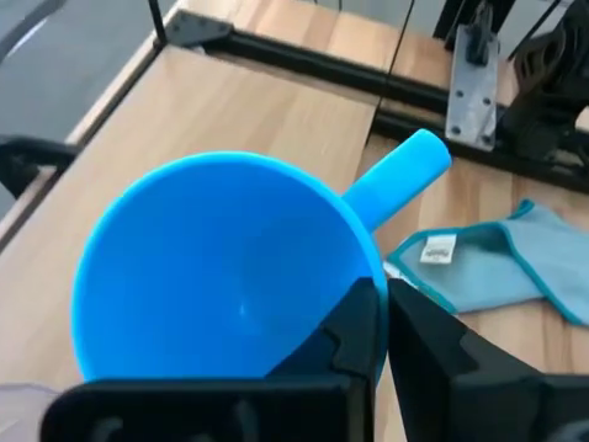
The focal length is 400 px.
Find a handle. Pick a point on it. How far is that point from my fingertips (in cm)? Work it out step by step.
Where the fingertips would meet: at (380, 295), depth ≈ 11.0 cm
Handle: at (404, 170), depth ≈ 13.4 cm
Forward = object depth − fingertip depth = 13.4 − 11.0 = 2.4 cm
Right of the fingertips ≈ 1.0 cm
Down from the fingertips ≈ -3.8 cm
Straight-line distance = √(forward² + right² + down²) = √(2.4² + 1.0² + (-3.8)²) = 4.6 cm
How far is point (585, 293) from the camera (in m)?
0.338
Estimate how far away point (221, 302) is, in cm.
14.5
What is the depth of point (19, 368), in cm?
24.1
